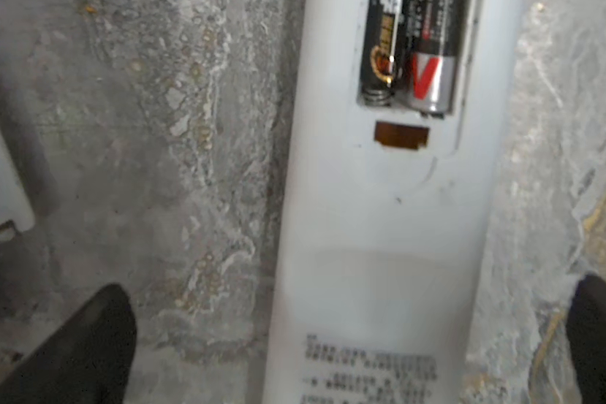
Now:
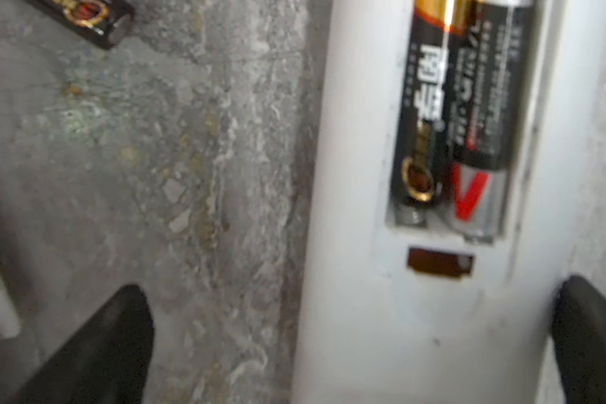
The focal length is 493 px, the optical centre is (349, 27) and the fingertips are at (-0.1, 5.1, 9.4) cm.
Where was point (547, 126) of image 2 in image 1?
[484, 18]
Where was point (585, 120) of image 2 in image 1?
[514, 14]
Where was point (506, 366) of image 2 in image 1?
[457, 219]
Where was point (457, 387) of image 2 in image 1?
[417, 239]
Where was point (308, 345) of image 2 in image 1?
[290, 215]
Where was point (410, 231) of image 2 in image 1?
[377, 109]
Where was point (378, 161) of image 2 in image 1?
[350, 48]
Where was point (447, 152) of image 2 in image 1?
[406, 42]
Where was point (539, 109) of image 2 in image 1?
[478, 5]
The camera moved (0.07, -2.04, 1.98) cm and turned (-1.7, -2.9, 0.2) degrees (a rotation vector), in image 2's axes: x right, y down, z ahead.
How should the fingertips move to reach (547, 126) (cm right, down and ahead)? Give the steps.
Same point in image 1: (484, 18)
Lens distortion: small
Corrected for the turn = (484, 18) rotated by (1.7, 2.9, -0.2) degrees = (511, 3)
Disparity in y = 3 − 126 = -123 px
Pixels from centre = 3 − 27 = -24 px
Depth = (focal length × move down − pixels from centre × move ahead) / disparity = (493 × (-2.04) − (-24) × 1.98) / (-123) = (-1005.72 − (-47.52)) / (-123) = -958.2 / (-123) = 7.8 cm
Right of the camera = (x − centre x) × depth / focal length = (547 − 349) × 7.8 / 493 = 3.1 cm
Down from the camera = (y − centre y) × depth / focal length = (126 − 27) × 7.8 / 493 = 1.6 cm
Offset = (right, down, depth) − fingertips = (3.1, 1.6, 7.8) − (-0.1, 5.1, 9.4) = (3.2, -3.5, -1.6) cm
Between the fingers? no
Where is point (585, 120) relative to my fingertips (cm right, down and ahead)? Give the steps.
Same point in image 1: (514, 14)
Lens distortion: small
Corrected for the turn = (514, 14) rotated by (1.7, 2.9, -0.2) degrees = (542, -2)
Disparity in y = -2 − 120 = -122 px
Pixels from centre = -2 − 27 = -29 px
Depth = (focal length × move down − pixels from centre × move ahead) / disparity = (493 × (-2.04) − (-29) × 1.98) / (-122) = (-1005.72 − (-57.42)) / (-122) = -948.3 / (-122) = 7.8 cm
Right of the camera = (x − centre x) × depth / focal length = (585 − 349) × 7.8 / 493 = 3.7 cm
Down from the camera = (y − centre y) × depth / focal length = (120 − 27) × 7.8 / 493 = 1.5 cm
Offset = (right, down, depth) − fingertips = (3.7, 1.5, 7.8) − (-0.1, 5.1, 9.4) = (3.8, -3.6, -1.6) cm
Between the fingers? no
